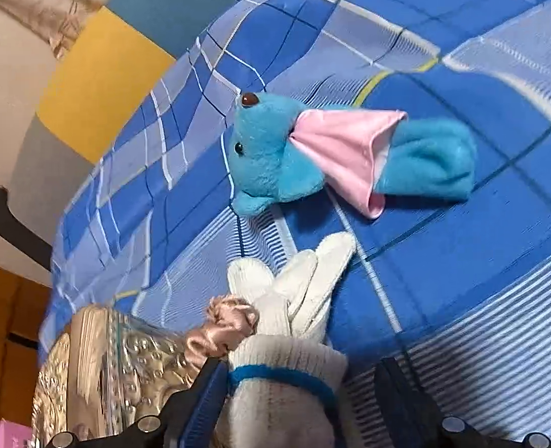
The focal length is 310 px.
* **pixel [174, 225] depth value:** 31 cm.
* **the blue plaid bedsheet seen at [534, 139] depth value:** 11 cm.
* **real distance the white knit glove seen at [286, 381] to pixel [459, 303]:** 8 cm.
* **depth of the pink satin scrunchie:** 12 cm.
